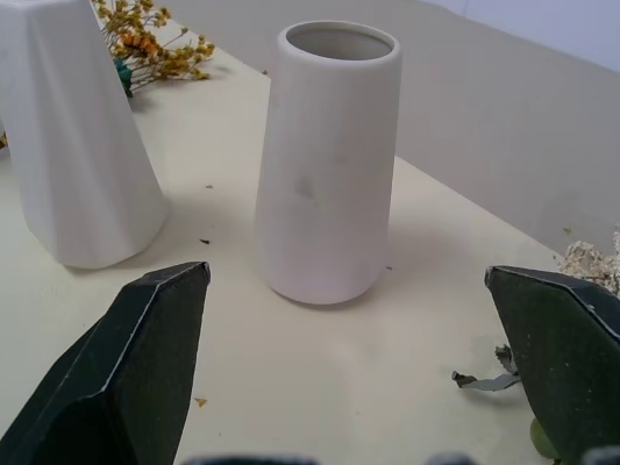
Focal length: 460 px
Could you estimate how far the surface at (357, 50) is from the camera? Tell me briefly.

The z-distance from the camera to the surface at (357, 50) is 0.210 m.

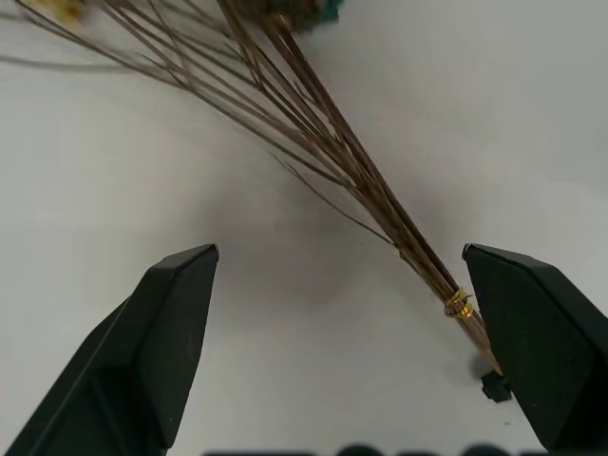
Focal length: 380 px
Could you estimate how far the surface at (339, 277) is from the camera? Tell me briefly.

The z-distance from the camera to the surface at (339, 277) is 0.142 m.

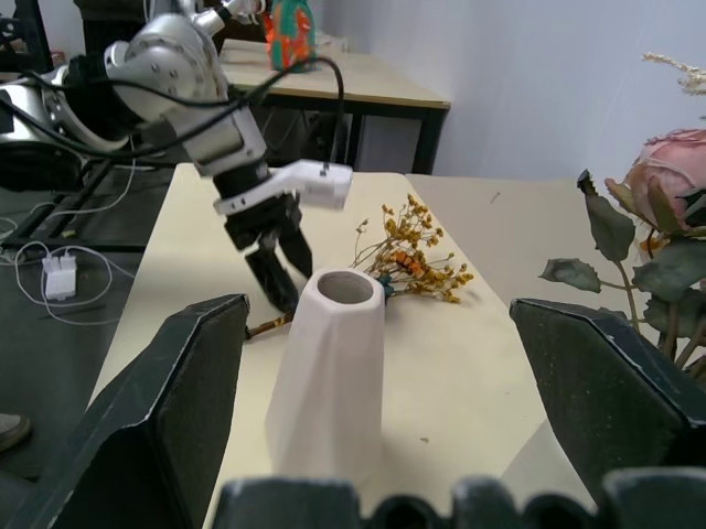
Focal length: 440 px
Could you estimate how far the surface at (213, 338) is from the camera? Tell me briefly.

The z-distance from the camera to the surface at (213, 338) is 0.079 m.

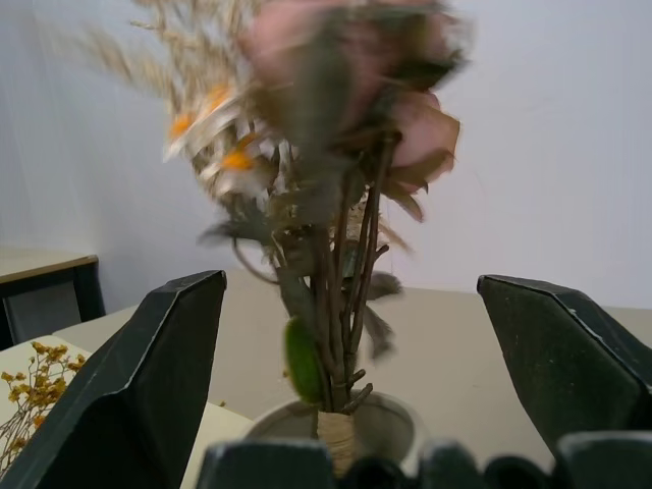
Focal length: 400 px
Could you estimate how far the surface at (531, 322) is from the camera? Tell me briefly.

The z-distance from the camera to the surface at (531, 322) is 0.081 m.

